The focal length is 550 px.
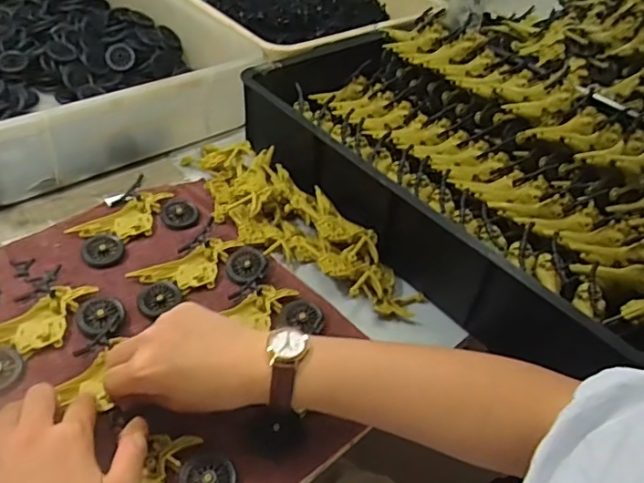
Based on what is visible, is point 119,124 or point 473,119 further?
point 473,119

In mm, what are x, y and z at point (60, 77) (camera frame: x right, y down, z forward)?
(-327, -206, 692)

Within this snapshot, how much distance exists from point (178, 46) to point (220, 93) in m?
0.188

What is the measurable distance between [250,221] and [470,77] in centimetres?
32.3

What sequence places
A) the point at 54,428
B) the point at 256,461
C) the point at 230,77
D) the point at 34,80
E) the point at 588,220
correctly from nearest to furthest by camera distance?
the point at 54,428 → the point at 256,461 → the point at 588,220 → the point at 230,77 → the point at 34,80

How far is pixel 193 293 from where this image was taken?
0.494 m

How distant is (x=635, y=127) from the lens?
57.4 cm

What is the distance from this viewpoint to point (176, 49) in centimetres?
76.2

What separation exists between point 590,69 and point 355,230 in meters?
0.467

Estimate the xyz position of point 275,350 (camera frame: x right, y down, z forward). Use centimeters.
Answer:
(-3.0, 7.1, 35.9)

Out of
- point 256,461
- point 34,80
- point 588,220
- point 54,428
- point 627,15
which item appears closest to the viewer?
point 54,428

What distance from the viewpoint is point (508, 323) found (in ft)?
1.483

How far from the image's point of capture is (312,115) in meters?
0.624

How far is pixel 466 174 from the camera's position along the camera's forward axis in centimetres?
60.3

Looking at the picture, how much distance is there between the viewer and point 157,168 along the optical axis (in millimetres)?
637

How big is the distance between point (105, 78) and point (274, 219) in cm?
33.7

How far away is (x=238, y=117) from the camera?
0.660 meters

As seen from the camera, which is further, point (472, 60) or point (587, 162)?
point (472, 60)

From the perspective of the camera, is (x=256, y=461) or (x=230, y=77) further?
(x=230, y=77)

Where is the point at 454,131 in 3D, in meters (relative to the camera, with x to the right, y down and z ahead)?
(0.153, -0.127, 0.639)

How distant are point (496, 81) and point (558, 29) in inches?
6.73

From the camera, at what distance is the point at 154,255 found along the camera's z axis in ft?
1.722

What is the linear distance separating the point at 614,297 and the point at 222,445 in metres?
0.376
